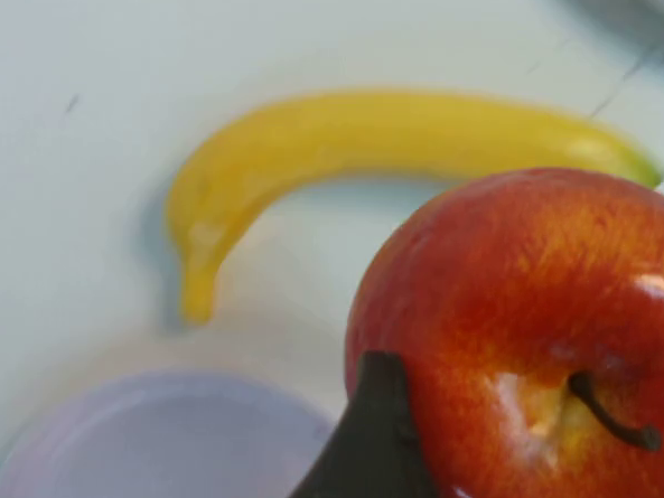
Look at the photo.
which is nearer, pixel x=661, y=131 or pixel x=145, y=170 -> pixel x=661, y=131
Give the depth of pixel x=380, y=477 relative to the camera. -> approximately 71 mm
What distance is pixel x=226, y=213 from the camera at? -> approximately 250 mm
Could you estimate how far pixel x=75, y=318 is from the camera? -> approximately 293 mm
